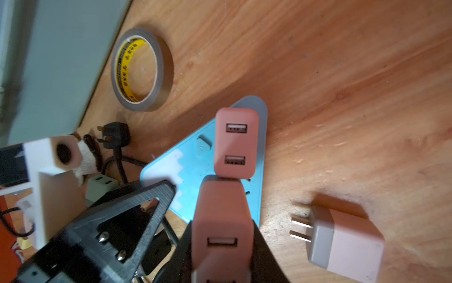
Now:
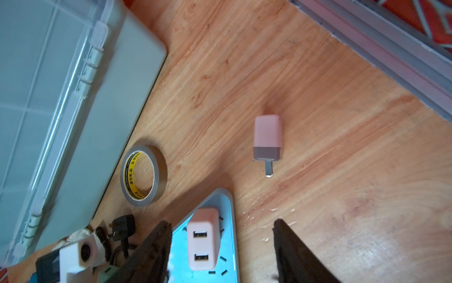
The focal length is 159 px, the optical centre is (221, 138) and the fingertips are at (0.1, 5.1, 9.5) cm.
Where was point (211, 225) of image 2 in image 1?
[255, 119]
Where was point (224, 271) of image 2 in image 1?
[247, 191]
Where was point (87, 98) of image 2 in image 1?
out of view
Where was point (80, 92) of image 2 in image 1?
out of view
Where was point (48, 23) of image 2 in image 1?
out of view
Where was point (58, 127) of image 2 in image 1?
out of view
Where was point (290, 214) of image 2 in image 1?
[342, 132]
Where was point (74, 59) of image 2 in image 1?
out of view
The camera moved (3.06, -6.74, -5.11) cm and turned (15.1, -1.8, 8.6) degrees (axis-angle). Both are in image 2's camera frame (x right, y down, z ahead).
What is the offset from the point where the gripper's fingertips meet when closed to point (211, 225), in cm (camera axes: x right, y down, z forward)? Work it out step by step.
Match in image 1: (255, 119)
Lens distortion: small, but non-square pixels can throw off triangulation
Depth by eye ≈ 14.8 cm
Right of the camera ≈ -0.9 cm
Down from the camera ≈ 7.6 cm
Offset = (right, down, depth) − fingertips = (-0.9, 7.6, 14.8) − (0.1, 5.1, 9.5) = (-1.0, 2.5, 5.3) cm
Would closing now pinch that exact spot? no
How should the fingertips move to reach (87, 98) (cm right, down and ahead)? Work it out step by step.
Match in image 1: out of view, so can't triangulate
Depth by eye ≈ 20.7 cm
Right of the camera ≈ -17.5 cm
Down from the camera ≈ -4.8 cm
Offset = (right, down, depth) − fingertips = (-17.5, -4.8, 20.7) − (0.1, 5.1, 9.5) = (-17.6, -9.9, 11.2) cm
Would closing now pinch that exact spot? no
